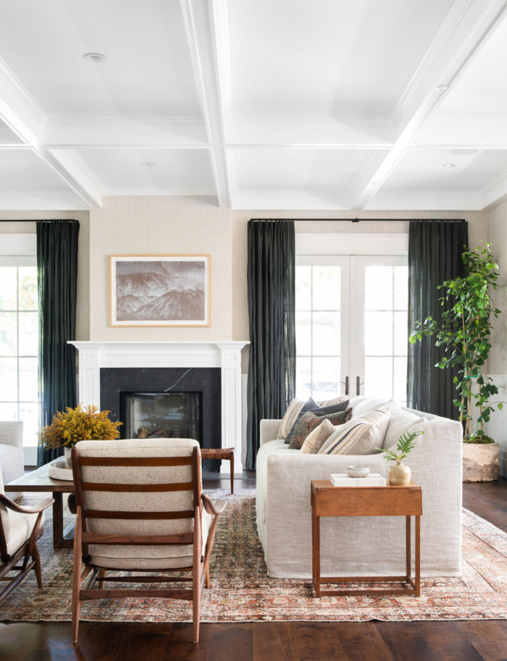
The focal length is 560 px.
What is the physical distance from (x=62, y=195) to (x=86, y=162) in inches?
44.2

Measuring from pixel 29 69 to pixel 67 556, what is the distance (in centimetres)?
290

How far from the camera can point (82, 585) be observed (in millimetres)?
2717

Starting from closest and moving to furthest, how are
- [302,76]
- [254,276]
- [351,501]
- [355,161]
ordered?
[351,501], [302,76], [355,161], [254,276]

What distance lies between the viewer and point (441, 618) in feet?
7.97

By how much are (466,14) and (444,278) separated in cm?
346

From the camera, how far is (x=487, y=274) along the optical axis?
5652mm

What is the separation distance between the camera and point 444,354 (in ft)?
19.1

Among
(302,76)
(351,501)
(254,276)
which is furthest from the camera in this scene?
(254,276)

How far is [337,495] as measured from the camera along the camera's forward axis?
264 cm

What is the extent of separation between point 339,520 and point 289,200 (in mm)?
3864

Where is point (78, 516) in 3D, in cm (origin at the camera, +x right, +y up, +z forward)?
(-74, -79, 235)

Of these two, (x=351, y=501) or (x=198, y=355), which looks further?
(x=198, y=355)

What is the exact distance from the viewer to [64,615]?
8.13 ft

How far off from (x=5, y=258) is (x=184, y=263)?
6.57 ft

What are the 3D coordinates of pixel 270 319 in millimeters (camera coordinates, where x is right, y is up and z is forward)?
(173, 119, 5789)

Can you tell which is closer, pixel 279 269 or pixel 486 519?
pixel 486 519

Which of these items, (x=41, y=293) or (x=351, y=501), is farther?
(x=41, y=293)

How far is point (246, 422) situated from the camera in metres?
5.81

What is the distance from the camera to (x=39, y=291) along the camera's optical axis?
5809 mm

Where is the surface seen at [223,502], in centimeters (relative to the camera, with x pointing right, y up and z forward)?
(-14, -80, 258)

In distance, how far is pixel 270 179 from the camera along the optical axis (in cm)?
539

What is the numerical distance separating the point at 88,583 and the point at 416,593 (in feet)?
5.26
